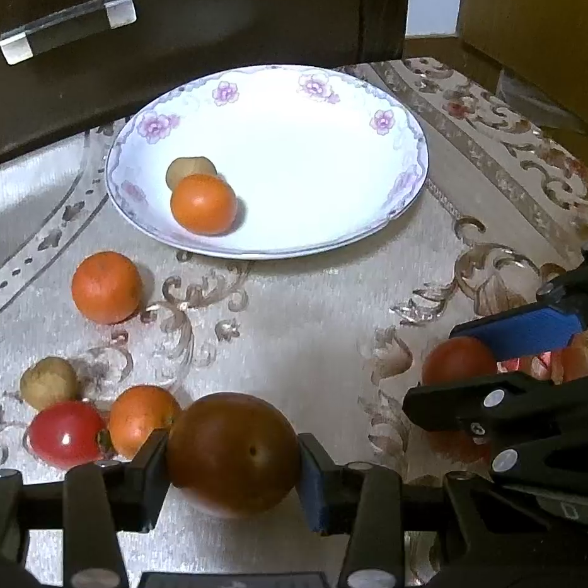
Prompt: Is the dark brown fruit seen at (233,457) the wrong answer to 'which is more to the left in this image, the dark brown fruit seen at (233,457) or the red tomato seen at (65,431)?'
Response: Yes.

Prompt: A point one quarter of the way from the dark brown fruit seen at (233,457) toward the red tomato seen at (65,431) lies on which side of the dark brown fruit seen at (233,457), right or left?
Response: Left.

